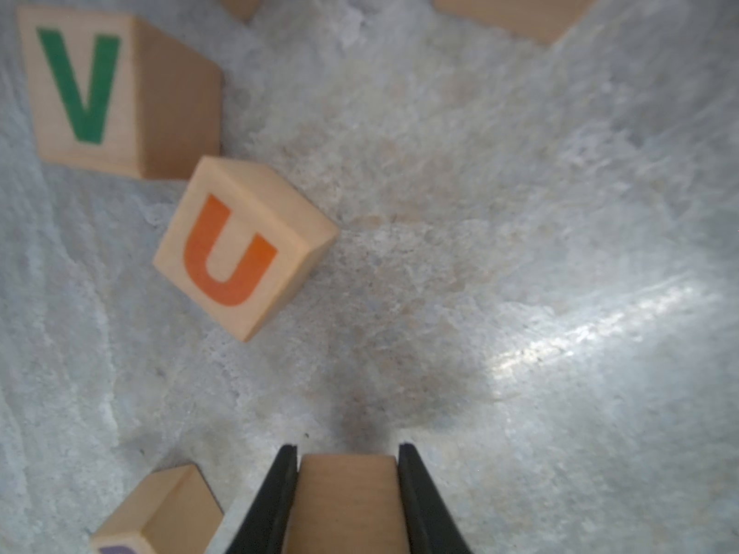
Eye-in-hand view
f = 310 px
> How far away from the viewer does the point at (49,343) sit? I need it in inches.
4.8 inches
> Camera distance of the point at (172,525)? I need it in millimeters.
110 millimeters
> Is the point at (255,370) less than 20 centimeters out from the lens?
yes
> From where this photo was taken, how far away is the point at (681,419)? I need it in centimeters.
9.3 centimeters
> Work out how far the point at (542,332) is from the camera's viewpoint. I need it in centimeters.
9.2 centimeters
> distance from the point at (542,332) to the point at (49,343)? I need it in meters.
0.190 meters
